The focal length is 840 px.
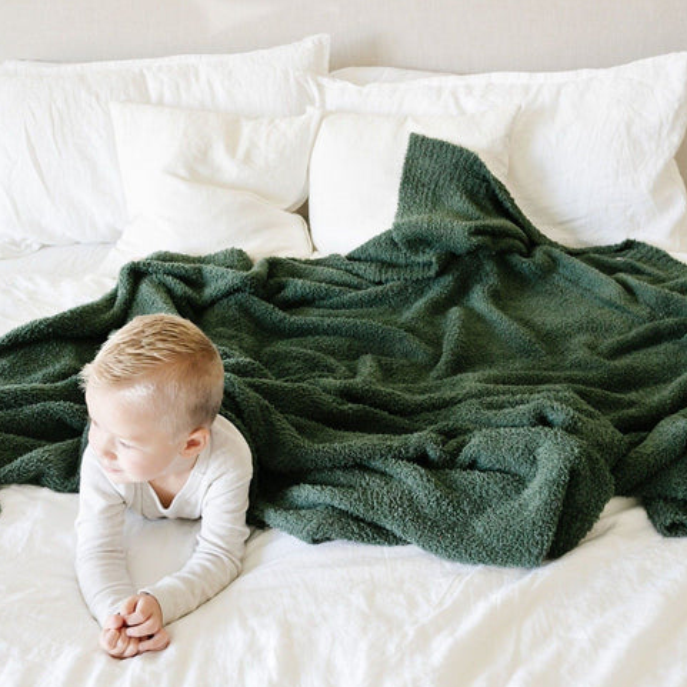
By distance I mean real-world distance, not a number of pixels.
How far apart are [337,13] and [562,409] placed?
142cm

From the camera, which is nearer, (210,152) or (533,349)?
(533,349)

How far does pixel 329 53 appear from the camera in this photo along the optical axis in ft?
7.04

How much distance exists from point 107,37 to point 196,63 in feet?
0.93

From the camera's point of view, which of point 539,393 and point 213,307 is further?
point 213,307

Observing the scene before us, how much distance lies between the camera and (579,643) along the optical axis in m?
0.91

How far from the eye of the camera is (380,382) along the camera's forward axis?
1.38 metres

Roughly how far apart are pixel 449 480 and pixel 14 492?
0.60m

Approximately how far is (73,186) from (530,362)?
1.17 meters

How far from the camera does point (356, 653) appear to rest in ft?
2.95

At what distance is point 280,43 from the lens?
7.25ft

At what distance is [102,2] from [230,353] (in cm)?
124

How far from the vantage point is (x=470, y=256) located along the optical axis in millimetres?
1741

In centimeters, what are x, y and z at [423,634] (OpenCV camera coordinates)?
(9, 32, 92)

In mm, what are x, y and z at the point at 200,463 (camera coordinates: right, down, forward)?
(-185, 155, 1082)

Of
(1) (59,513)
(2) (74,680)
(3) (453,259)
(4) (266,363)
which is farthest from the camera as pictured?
(3) (453,259)

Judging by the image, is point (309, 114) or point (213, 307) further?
point (309, 114)

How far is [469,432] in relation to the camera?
1.23 m

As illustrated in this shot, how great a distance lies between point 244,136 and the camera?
1955 millimetres

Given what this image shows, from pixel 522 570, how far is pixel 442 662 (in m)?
0.19

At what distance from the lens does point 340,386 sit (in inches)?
51.3

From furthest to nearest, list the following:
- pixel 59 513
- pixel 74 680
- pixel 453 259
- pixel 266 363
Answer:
pixel 453 259 > pixel 266 363 > pixel 59 513 > pixel 74 680

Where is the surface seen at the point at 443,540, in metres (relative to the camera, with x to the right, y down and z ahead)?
(0.12, 0.24, 1.03)
